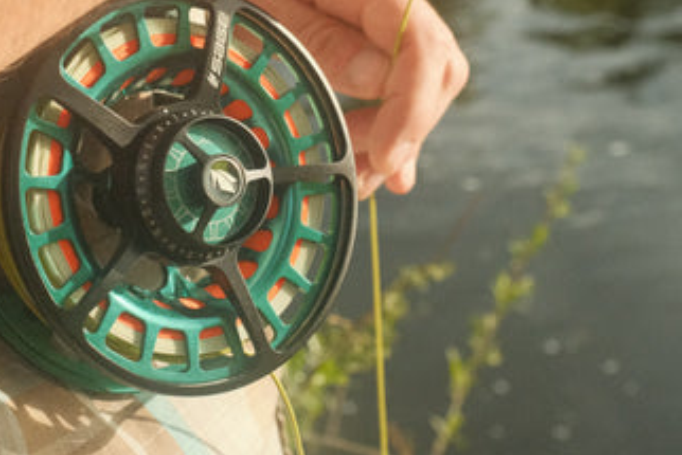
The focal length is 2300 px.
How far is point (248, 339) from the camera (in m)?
0.577
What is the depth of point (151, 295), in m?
0.570
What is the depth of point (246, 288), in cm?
57.4
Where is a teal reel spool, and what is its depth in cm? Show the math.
Pixel: (159, 197)
Opposite edges: (15, 346), (299, 45)
Size in the image = √((299 - 15)² + (346 - 45)²) = 414 px
Physical size ≈ 10.1 cm
Distance from the camera = focal length × physical size / size in the image = 2300 × 10.1 / 414 = 56.1 cm
